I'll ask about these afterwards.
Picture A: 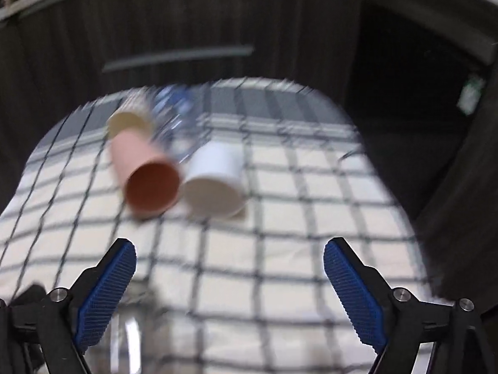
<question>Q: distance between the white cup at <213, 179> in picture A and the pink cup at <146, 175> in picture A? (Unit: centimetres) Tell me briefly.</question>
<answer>I'd say 9.2 cm.</answer>
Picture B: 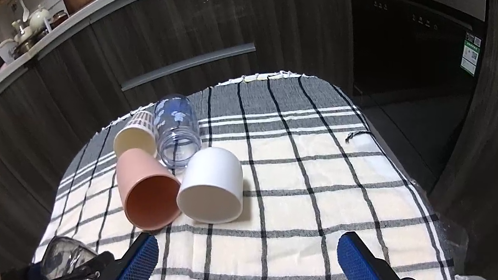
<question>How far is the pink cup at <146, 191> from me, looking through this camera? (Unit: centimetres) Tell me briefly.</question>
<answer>The depth is 26.5 cm.</answer>
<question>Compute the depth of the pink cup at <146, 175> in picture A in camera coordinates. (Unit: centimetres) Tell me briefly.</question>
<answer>About 28.8 cm from the camera.</answer>
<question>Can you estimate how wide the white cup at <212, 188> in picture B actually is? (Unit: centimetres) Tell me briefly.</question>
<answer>6.0 cm</answer>
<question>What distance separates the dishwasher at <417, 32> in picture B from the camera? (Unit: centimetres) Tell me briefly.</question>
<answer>About 40.3 cm.</answer>
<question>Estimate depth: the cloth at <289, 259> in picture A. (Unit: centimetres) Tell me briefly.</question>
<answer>Somewhere near 23.9 cm.</answer>
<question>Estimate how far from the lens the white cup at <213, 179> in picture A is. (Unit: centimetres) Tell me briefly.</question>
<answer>Close to 24.4 cm.</answer>
